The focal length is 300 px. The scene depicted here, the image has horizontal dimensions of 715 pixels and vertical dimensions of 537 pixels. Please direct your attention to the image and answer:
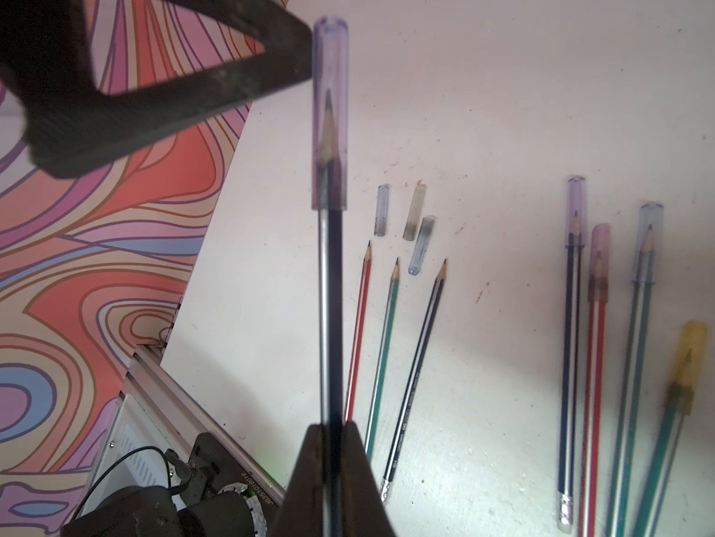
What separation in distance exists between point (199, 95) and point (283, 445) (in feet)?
0.97

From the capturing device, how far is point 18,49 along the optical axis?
61 millimetres

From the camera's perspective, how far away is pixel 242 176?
42.0 centimetres

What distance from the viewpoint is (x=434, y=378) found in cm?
24.1

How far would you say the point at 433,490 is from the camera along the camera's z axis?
0.22m

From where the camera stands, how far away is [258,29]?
8.5 cm

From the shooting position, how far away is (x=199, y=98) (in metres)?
0.08

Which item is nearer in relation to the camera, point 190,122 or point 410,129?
point 190,122

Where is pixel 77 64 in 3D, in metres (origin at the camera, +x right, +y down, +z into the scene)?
(-0.066, -0.045, 0.066)

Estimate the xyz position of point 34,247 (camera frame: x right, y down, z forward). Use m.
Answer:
(-0.395, -0.024, 0.336)

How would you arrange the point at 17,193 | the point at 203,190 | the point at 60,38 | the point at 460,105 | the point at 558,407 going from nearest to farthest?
1. the point at 60,38
2. the point at 558,407
3. the point at 460,105
4. the point at 17,193
5. the point at 203,190

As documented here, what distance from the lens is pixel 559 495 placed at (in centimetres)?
19.3

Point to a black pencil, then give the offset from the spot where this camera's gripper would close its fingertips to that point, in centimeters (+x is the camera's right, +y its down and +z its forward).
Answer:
(332, 302), offset (-0.1, -4.1, -0.9)

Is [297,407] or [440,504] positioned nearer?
[440,504]

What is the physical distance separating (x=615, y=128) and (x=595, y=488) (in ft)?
0.72

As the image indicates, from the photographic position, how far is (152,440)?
0.38 m

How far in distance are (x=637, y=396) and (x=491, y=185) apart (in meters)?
0.16

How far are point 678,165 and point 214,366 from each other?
44.7 cm
